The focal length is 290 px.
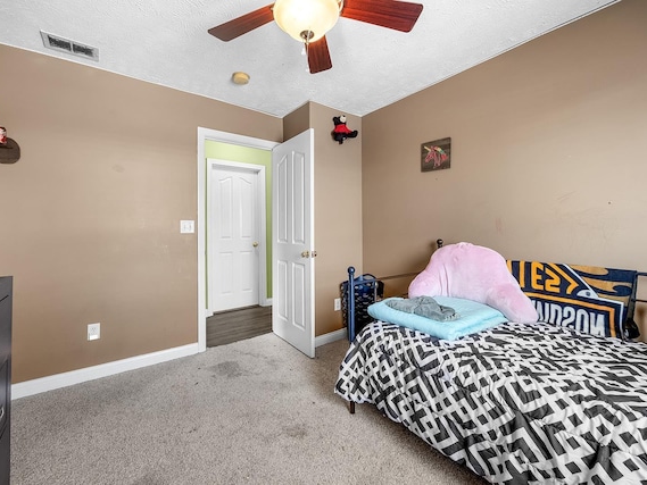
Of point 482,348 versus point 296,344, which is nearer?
point 482,348

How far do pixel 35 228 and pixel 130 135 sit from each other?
962mm

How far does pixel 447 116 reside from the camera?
95.1 inches

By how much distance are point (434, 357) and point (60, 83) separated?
3067 millimetres

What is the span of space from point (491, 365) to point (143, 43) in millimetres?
2749

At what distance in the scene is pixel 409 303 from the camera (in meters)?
1.80

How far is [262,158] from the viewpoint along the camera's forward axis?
4286mm

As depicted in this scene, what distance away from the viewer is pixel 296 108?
297 centimetres

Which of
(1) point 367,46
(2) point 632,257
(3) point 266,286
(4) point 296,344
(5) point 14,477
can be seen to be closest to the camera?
(5) point 14,477

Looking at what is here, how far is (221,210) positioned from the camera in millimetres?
4052

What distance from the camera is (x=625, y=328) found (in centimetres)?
158

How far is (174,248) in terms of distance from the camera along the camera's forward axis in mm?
2552

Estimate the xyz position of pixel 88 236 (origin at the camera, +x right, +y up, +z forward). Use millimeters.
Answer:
(-1813, 43, 2170)

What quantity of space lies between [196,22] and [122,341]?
7.82ft

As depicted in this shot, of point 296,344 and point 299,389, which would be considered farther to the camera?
point 296,344

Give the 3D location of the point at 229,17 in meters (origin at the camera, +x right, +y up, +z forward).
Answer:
(-0.55, 1.32, 1.67)

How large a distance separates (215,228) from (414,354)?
332 cm

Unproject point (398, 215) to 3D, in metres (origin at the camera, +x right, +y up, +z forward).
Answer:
(0.72, 0.26, 2.82)

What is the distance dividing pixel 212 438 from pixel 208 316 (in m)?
2.43

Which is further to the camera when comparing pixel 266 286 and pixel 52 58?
pixel 266 286

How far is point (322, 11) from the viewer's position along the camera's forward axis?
1181mm

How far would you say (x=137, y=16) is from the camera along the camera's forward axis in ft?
5.42

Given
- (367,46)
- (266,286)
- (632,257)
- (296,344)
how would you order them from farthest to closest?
1. (266,286)
2. (296,344)
3. (367,46)
4. (632,257)
